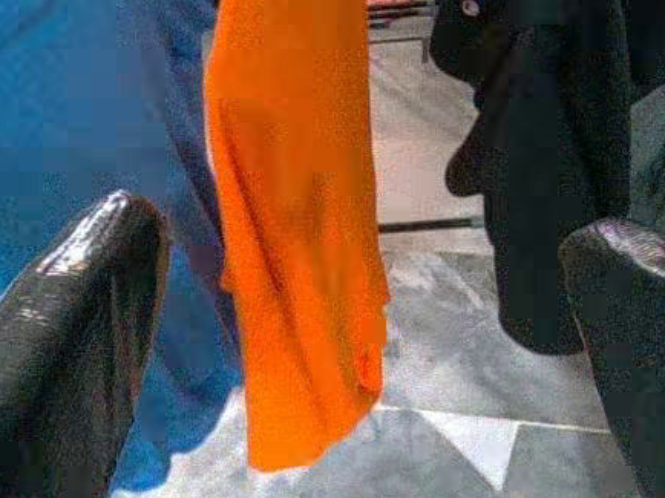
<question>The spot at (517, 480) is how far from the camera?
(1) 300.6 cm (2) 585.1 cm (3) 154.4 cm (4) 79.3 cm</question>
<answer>4</answer>
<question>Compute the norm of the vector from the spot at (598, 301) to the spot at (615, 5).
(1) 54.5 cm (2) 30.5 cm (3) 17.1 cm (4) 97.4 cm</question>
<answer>2</answer>
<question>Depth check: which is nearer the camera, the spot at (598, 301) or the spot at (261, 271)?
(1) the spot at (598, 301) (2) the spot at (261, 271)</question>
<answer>1</answer>
